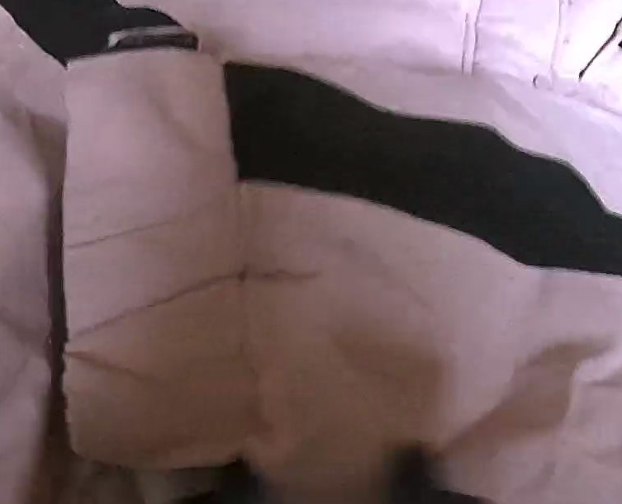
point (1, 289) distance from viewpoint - 11 cm
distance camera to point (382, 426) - 11 cm
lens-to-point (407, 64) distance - 24 cm
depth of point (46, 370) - 11 cm
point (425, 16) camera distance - 27 cm
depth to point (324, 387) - 12 cm
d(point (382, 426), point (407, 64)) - 19 cm
